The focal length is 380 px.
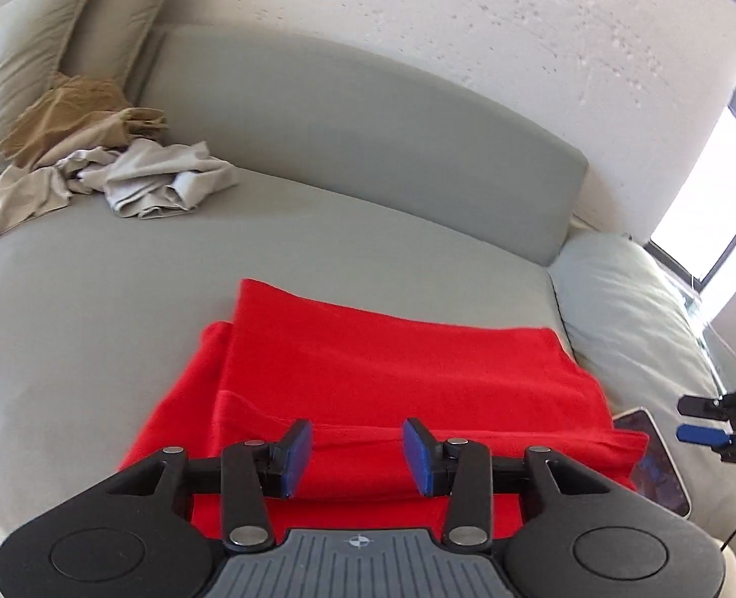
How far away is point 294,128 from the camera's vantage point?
56.9 centimetres

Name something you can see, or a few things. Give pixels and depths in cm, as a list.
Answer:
- folded red garment [386, 371]: 30.9 cm

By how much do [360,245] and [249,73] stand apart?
388 millimetres

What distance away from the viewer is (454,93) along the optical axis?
55.6 cm

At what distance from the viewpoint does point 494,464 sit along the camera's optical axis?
3.55 inches

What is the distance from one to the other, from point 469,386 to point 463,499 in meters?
0.265

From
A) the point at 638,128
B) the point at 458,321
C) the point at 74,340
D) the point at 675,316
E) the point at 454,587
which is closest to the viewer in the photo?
the point at 454,587

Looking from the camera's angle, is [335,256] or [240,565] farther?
[335,256]

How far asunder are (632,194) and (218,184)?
86.9 centimetres

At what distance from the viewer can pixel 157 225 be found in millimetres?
373

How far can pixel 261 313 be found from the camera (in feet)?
0.964

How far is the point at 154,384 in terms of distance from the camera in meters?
0.225

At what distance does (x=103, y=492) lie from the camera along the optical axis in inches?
2.32

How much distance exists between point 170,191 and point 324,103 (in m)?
0.301

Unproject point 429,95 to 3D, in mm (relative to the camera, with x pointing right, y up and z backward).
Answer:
(103, 344, -557)

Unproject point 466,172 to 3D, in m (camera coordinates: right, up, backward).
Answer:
(0.166, 0.216, -0.595)

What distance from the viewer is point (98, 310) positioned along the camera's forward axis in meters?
0.256

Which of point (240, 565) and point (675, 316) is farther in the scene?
point (675, 316)
